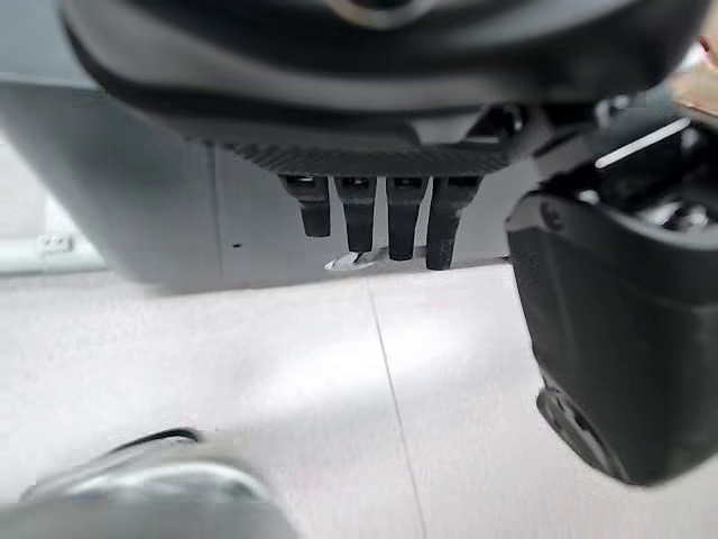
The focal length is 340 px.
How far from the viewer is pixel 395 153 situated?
0.071m

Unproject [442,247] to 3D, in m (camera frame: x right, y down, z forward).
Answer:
(0.031, -0.015, 0.155)

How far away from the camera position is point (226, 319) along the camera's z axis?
532 millimetres

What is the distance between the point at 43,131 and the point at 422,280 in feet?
1.976

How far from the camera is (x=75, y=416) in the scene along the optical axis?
428 mm

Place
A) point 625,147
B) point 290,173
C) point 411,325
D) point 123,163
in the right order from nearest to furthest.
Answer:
1. point 625,147
2. point 290,173
3. point 123,163
4. point 411,325

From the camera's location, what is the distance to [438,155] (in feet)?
0.237

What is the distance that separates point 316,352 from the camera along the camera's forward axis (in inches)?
22.48

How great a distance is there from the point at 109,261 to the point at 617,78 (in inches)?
16.87

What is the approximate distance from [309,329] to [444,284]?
306 mm

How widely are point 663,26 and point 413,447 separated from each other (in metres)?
0.628

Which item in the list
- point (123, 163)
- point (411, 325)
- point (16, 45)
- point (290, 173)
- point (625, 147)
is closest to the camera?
point (625, 147)

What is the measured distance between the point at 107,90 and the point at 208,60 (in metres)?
0.018

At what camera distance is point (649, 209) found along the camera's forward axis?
0.204 ft

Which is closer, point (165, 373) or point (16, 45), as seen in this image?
point (16, 45)

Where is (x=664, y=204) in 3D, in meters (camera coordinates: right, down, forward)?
(0.052, -0.014, 0.062)

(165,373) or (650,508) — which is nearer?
(165,373)

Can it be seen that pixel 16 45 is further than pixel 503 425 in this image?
No

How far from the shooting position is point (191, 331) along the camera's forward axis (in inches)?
20.03

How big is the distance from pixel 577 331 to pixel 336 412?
52.6 centimetres

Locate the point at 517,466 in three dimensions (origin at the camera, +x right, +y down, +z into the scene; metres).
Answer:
(0.269, 0.355, 0.643)

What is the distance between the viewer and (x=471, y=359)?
0.684m

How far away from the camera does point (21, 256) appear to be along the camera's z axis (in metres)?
0.445
